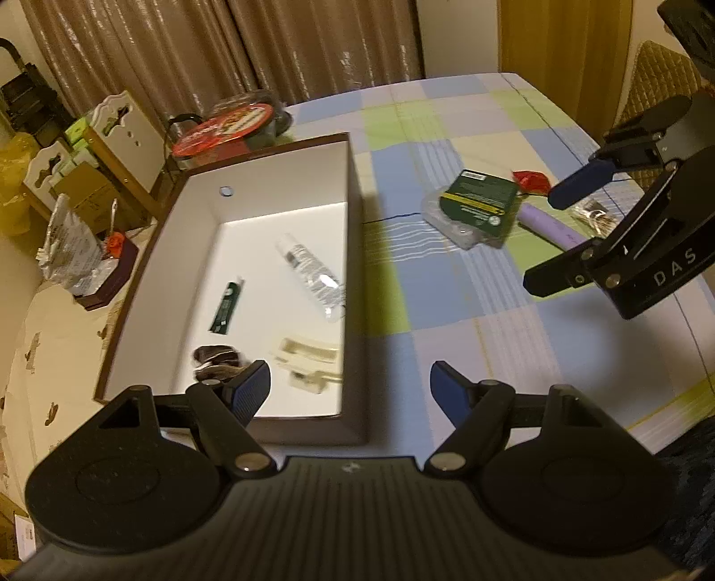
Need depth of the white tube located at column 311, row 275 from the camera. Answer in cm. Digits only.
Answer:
37.3
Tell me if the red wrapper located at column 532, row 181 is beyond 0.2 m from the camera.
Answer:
Yes.
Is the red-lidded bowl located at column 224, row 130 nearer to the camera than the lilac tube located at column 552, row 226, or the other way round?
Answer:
lilac tube
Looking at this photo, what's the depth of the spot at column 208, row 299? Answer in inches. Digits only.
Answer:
15.9
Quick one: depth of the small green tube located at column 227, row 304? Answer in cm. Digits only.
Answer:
38.5
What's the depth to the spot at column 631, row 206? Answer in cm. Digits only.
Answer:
34.5
